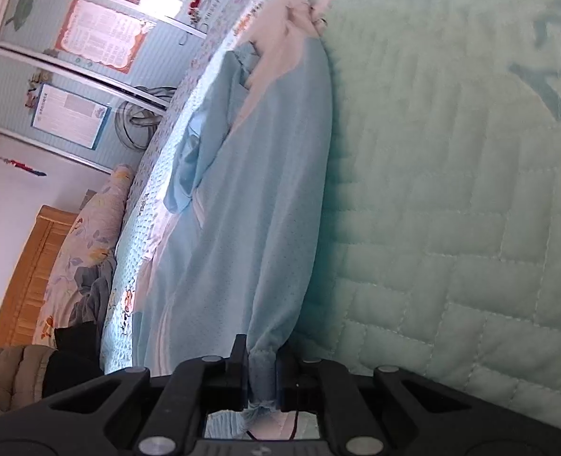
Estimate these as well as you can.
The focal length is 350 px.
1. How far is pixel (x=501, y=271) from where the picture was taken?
0.10 meters from the camera.
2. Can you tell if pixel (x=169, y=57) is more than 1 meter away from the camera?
Yep
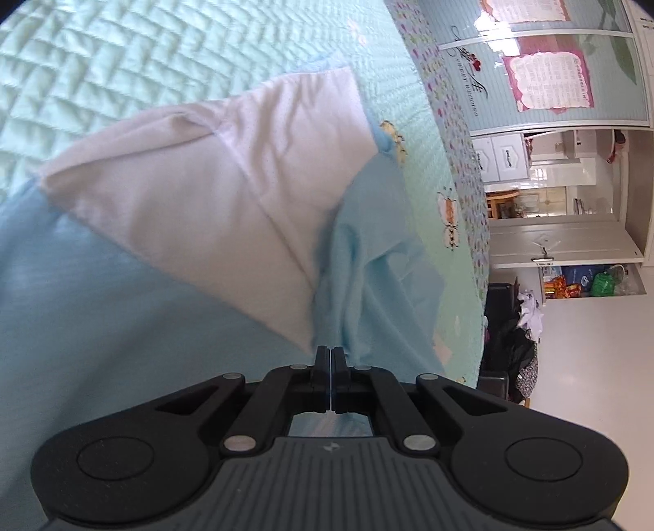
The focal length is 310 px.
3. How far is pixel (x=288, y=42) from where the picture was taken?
0.20 meters from the camera.
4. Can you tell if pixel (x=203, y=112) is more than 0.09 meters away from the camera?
Yep
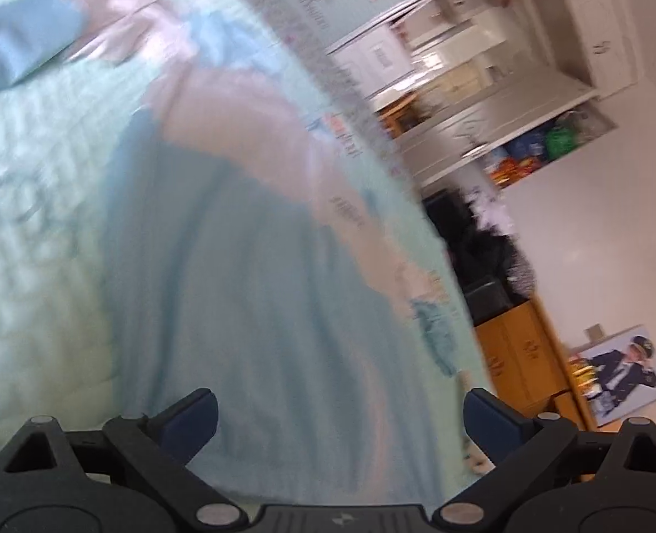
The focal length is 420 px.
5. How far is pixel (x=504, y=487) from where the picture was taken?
0.06 meters from the camera.
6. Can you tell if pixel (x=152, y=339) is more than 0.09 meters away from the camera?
Yep
